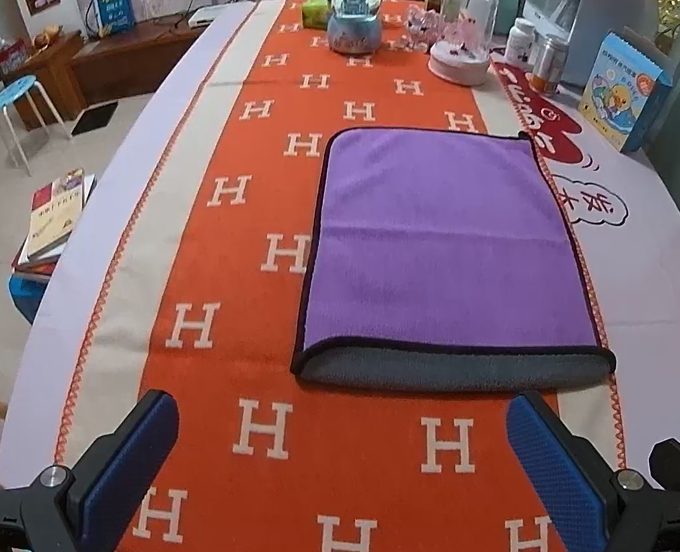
Which one's nearer, the spot at pixel <99, 429> or the spot at pixel <177, 53>? Answer in a sentence.
=> The spot at pixel <99, 429> and the spot at pixel <177, 53> differ in depth, and the closer of them is the spot at pixel <99, 429>.
is the spot at pixel <203, 329> closer than 20cm to the camera
=> No.
Can you tell how far the spot at pixel <198, 229> is from the camera? Give it in centimetres. Answer in a sentence.
=> Judging by eye, the spot at pixel <198, 229> is 40.8cm from the camera.
Quick one: the spot at pixel <94, 18> or the spot at pixel <265, 167>, which is farther out from the camera? Answer in a sentence.
=> Checking the spot at pixel <265, 167> against the spot at pixel <94, 18>, the farther from the camera turns out to be the spot at pixel <94, 18>.
